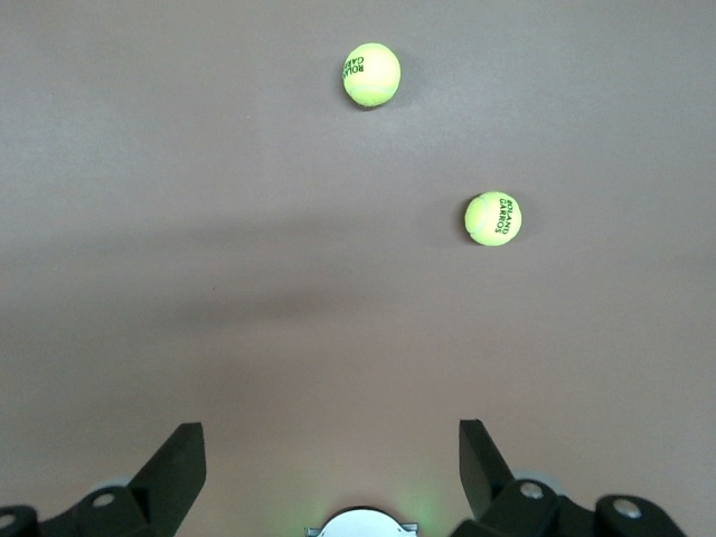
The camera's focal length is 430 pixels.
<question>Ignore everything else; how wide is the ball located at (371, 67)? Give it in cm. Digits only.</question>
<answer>6.5</answer>
